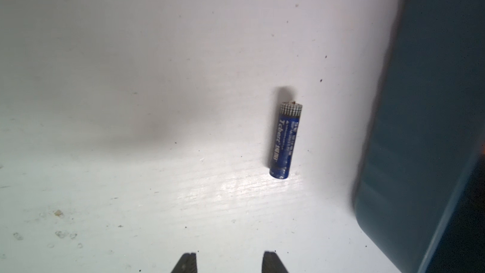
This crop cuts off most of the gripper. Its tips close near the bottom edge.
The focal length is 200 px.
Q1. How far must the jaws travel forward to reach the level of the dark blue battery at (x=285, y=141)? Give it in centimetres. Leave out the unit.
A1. 5.3

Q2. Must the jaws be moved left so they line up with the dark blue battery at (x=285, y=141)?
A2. Nope

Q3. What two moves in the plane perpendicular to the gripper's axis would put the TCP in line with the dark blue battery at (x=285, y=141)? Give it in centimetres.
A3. right 3.4, up 3.4

